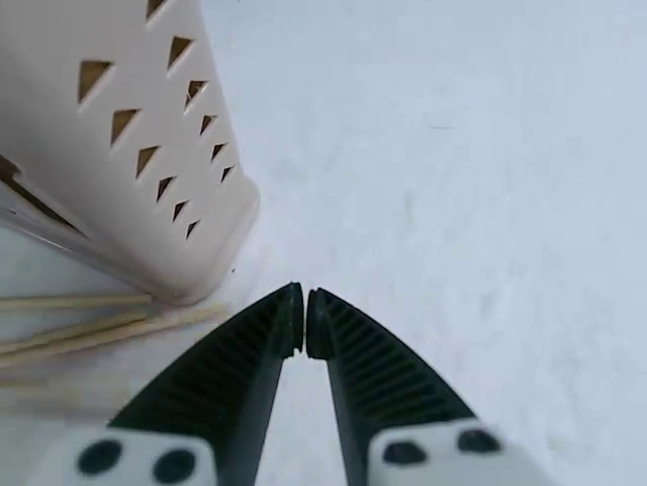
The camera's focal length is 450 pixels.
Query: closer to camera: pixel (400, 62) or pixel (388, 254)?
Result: pixel (388, 254)
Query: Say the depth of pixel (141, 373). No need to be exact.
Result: about 0.20 m
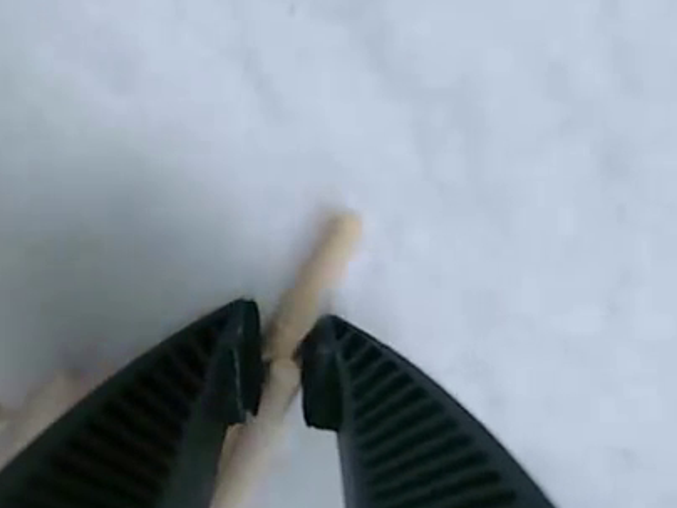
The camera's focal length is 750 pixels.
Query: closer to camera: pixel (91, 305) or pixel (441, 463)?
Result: pixel (441, 463)
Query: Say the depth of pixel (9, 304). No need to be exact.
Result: about 0.12 m
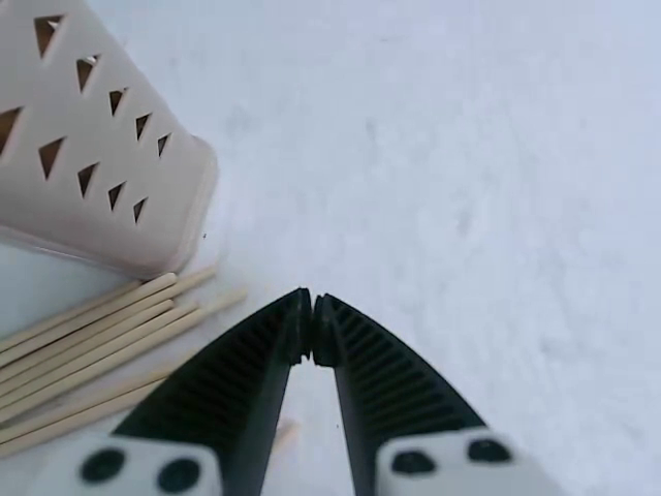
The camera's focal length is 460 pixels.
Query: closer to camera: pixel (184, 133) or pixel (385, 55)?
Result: pixel (184, 133)
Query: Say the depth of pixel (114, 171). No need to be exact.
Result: about 0.15 m
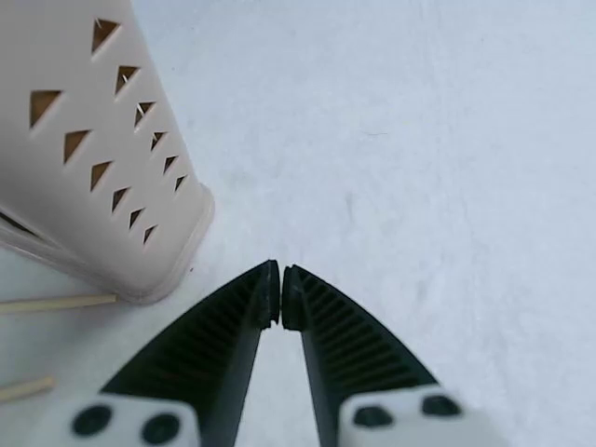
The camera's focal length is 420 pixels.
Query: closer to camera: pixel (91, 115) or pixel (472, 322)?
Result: pixel (91, 115)
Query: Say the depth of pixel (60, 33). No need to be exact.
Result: about 0.10 m
